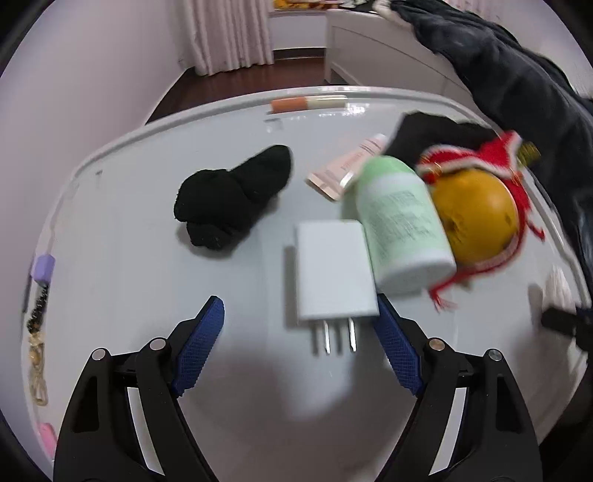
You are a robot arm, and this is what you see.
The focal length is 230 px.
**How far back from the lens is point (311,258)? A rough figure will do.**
about 11 cm

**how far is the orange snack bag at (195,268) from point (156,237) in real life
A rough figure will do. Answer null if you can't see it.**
null

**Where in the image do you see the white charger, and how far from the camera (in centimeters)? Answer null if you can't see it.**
(333,274), 11 cm

